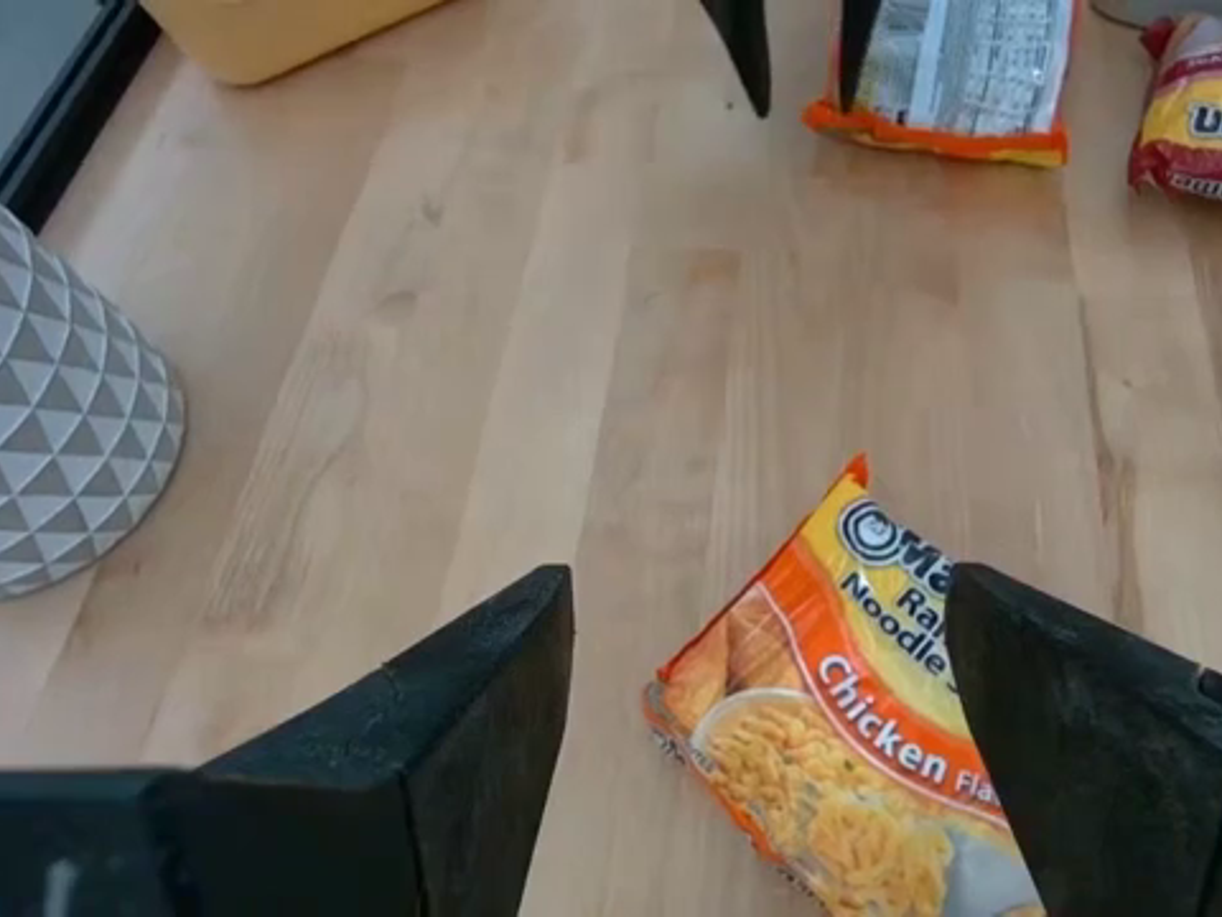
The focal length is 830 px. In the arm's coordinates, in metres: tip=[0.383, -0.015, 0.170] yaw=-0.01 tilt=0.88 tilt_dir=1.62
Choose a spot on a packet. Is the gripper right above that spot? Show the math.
Packet: at (800, 701)
Going straight down, the gripper lands at: (763, 787)
Error right in the image: about 0.012 m
Error up in the image: about 0.022 m
Image right, in the arm's axes = (cos(yaw), sin(yaw)) = (cos(-0.01), sin(-0.01)) = (1.000, -0.010)
Image up, in the arm's axes = (-sin(yaw), cos(yaw)) = (0.010, 1.000)
Move = error right * image right + error up * image up = 0.012 * (1.000, -0.010) + 0.022 * (0.010, 1.000) = (0.012, 0.022) m
Target = tip + move = (0.383, -0.015) + (0.012, 0.022) = (0.395, 0.007) m
Distance to move = sqrt(0.012^2 + 0.022^2) = 0.025 m
Lined up (within 0.02 m)? 0.025 >= 0.02, so no
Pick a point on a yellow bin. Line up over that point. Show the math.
Yellow bin: at (253, 39)
Going straight down, the gripper lands at: (763, 787)
Error right in the image: about -0.241 m
Error up in the image: about 0.352 m
Image right, in the arm's axes = (cos(yaw), sin(yaw)) = (cos(-0.01), sin(-0.01)) = (1.000, -0.010)
Image up, in the arm's axes = (-sin(yaw), cos(yaw)) = (0.010, 1.000)
Move = error right * image right + error up * image up = -0.241 * (1.000, -0.010) + 0.352 * (0.010, 1.000) = (-0.237, 0.354) m
Target = tip + move = (0.383, -0.015) + (-0.237, 0.354) = (0.146, 0.339) m
Distance to move = sqrt((-0.237)^2 + 0.354^2) = 0.426 m
Lined up before the move (within 0.02 m)? 0.426 >= 0.02, so no
